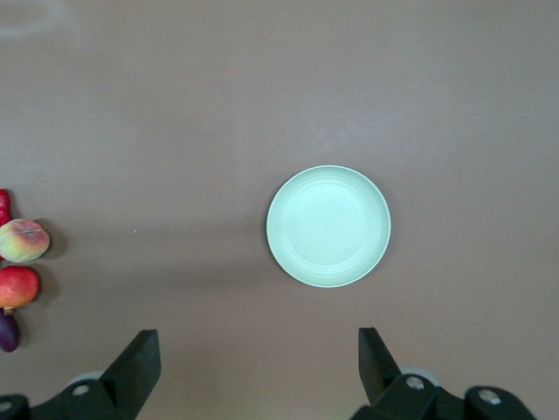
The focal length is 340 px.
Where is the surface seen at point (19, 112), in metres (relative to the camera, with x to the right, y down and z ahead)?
(-0.501, -0.189, 0.641)

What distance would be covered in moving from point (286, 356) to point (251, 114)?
0.48m

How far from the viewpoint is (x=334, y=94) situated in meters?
0.62

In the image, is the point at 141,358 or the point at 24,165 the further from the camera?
the point at 24,165

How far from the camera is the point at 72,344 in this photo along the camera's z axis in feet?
2.26

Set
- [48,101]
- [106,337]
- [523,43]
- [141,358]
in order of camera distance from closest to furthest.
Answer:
[141,358]
[523,43]
[48,101]
[106,337]

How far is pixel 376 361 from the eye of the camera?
119 millimetres

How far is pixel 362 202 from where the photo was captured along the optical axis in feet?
2.06

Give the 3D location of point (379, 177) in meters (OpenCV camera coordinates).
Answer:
(0.182, -0.064, 0.630)

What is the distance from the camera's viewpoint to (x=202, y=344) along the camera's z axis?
26.73 inches

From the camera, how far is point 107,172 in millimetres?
647

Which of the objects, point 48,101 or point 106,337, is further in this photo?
point 106,337

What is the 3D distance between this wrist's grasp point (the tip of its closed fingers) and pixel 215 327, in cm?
55.2

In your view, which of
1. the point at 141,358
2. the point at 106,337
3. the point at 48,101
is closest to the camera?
the point at 141,358

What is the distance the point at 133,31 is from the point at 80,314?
0.56 meters

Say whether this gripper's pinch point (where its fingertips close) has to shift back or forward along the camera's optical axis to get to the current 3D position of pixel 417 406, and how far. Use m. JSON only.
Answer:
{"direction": "back", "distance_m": 0.071}

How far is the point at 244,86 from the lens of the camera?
62.0 centimetres

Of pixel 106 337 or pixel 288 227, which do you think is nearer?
pixel 288 227

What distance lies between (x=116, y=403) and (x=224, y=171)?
548mm

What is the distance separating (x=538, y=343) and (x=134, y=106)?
902 millimetres

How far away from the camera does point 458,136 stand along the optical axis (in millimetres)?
616

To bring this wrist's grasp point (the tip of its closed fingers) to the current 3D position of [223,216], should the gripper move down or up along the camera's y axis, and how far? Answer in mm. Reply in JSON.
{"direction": "up", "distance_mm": 50}

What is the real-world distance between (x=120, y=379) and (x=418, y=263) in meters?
0.62

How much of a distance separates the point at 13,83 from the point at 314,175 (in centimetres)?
59.4

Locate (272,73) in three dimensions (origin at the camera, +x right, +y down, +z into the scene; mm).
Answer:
(-18, -251, 616)

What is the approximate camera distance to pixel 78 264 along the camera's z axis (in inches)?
26.39

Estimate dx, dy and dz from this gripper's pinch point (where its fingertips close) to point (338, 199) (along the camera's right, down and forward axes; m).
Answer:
(0.117, -0.083, 0.467)
